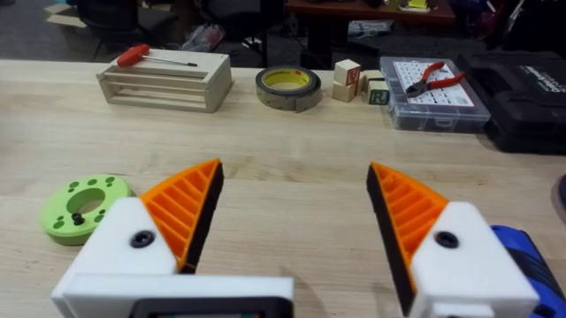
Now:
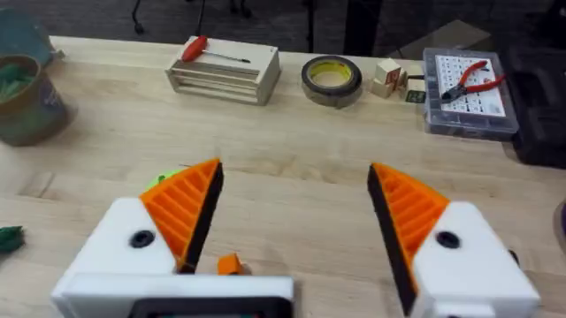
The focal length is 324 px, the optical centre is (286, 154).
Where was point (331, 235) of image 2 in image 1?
[300, 238]
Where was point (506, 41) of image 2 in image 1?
hidden
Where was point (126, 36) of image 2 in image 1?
hidden
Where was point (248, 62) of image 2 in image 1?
[196, 66]
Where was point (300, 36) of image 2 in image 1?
hidden
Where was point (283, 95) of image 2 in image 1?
[236, 103]
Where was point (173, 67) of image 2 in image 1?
[107, 72]
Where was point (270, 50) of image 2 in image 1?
[220, 57]
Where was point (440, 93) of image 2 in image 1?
[404, 89]
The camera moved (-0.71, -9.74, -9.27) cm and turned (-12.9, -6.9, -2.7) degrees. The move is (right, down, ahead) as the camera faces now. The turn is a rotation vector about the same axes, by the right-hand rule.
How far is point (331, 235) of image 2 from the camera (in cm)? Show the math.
Match in image 1: (300, 238)
Lens distortion: small
Corrected for the turn = (300, 238) rotated by (12.9, 6.9, 2.7) degrees = (336, 165)
Shift in y = 165 - 235 = -70 px
Pixels from centre = 165 - 154 = 11 px
Depth = (focal length × move down - pixels from centre × move ahead) / shift = (324 × (-9.74) - 11 × (-9.27)) / (-70) = (-3155.76 - (-101.97)) / (-70) = -3053.79 / (-70) = 43.6 cm
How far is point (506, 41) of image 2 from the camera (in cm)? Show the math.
Match in image 1: hidden, so can't triangulate
Estimated depth ≈ 205.2 cm
